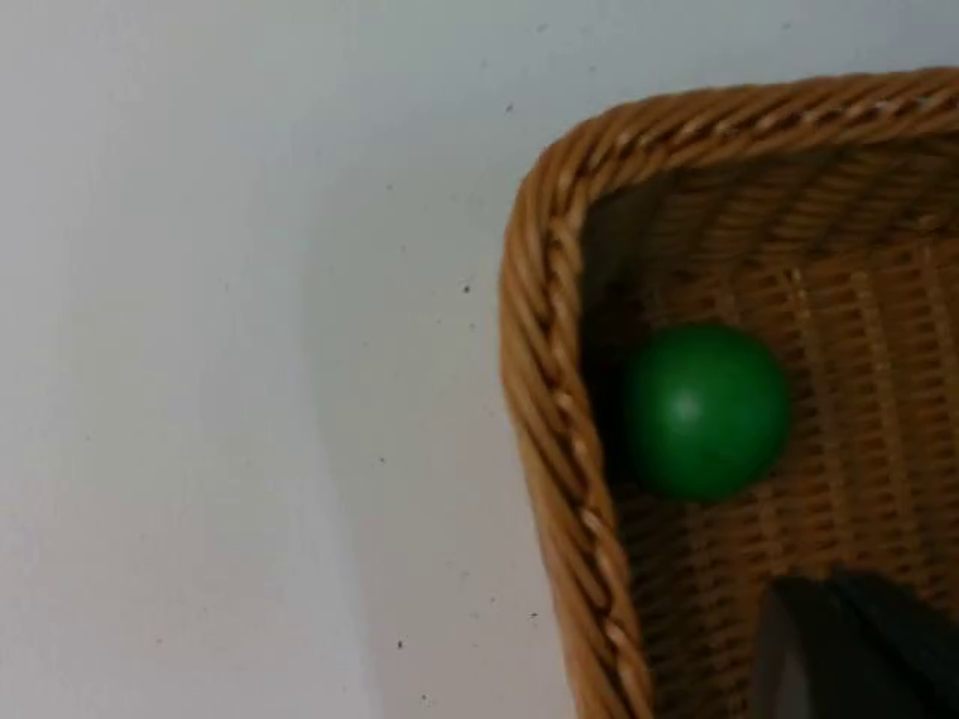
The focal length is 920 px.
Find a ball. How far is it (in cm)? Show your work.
Position in the image: (708, 457)
Opposite edges: (708, 324), (708, 501)
Size in the image = 501 - 324 = 177 px
True size ≈ 5.0 cm
Depth = focal length * true size / size in the image = 920 * 5.0 / 177 = 26.0 cm
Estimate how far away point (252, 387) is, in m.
0.232
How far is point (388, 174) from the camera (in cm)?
24.8
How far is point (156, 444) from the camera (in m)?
0.224
